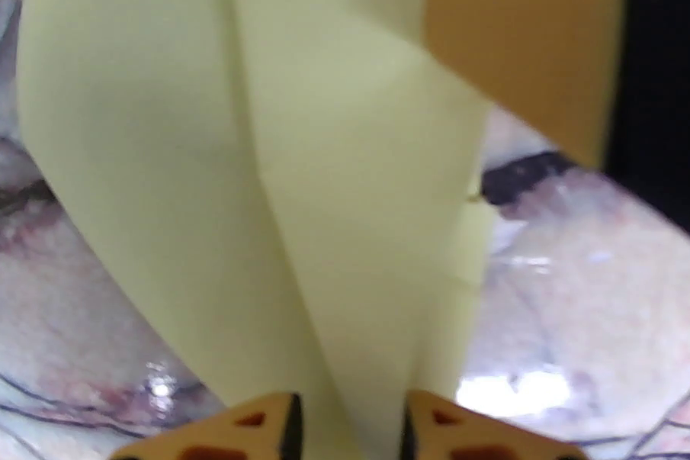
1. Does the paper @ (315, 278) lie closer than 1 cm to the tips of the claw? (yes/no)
no
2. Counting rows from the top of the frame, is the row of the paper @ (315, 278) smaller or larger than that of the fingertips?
smaller
